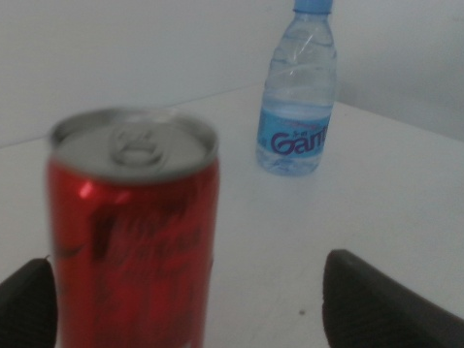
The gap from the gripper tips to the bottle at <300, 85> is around 11.9 inches.
